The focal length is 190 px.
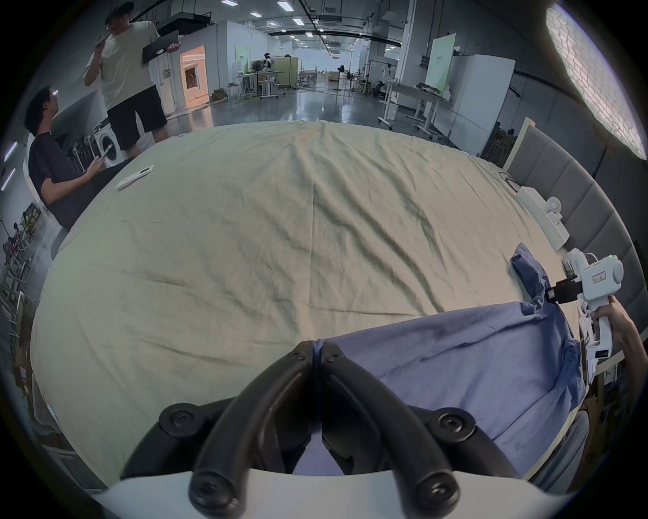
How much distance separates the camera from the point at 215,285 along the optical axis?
21.2cm

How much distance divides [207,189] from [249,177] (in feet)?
0.301

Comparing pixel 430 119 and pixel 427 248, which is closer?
pixel 427 248

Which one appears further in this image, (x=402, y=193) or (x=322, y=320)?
(x=402, y=193)

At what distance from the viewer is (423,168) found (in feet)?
1.493

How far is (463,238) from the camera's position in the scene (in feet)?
0.989

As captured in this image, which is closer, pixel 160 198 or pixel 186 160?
pixel 160 198

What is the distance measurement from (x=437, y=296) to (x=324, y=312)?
0.153 m

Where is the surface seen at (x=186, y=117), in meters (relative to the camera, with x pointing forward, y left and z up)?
(3.100, 3.468, 3.602)

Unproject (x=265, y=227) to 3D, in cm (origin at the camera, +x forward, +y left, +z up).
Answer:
(27.2, 8.7, 4.9)

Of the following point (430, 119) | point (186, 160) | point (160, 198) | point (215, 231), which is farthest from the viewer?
point (430, 119)

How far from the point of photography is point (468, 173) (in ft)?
1.670

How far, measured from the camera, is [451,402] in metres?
0.142

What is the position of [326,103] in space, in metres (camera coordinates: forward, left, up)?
(3.266, -0.051, 3.409)

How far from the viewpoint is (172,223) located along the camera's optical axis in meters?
0.269

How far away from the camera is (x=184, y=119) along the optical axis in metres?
3.026

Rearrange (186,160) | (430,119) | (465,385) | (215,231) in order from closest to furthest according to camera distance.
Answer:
(465,385) < (215,231) < (186,160) < (430,119)

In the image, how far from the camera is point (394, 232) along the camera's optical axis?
286 millimetres

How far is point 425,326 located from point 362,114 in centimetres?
386.8

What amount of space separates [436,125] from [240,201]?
4464mm

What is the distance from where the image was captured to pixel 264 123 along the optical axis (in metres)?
0.613

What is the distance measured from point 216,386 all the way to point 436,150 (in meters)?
0.902

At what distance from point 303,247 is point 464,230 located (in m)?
0.318
